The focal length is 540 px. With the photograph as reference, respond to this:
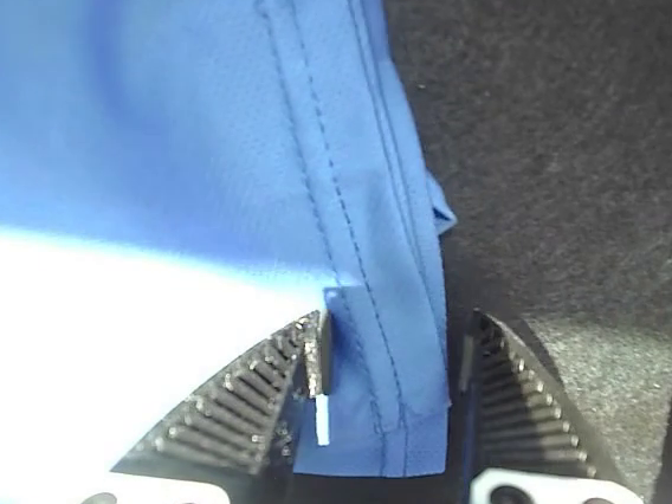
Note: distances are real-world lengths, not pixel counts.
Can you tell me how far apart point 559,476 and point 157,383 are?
95 mm

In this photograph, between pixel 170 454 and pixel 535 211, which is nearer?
pixel 170 454

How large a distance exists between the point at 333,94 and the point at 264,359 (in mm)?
59

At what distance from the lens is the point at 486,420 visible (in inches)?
3.80

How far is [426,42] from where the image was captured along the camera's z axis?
5.01 inches

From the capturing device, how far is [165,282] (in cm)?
13.1

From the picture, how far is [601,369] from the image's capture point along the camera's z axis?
0.14m

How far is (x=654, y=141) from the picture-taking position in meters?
0.13

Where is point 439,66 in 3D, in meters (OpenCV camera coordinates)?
(0.025, -0.045, 0.128)

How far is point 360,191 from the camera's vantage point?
122 millimetres

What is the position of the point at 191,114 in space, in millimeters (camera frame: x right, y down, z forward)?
(-33, -31, 121)

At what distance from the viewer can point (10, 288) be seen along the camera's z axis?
0.13m

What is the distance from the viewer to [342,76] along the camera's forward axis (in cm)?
11.7

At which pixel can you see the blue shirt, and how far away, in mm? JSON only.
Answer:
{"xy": [162, 169], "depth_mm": 125}

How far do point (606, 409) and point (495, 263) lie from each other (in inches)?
2.06

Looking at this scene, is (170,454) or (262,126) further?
(262,126)

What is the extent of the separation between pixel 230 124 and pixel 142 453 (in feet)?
0.23

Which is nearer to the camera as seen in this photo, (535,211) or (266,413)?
(266,413)
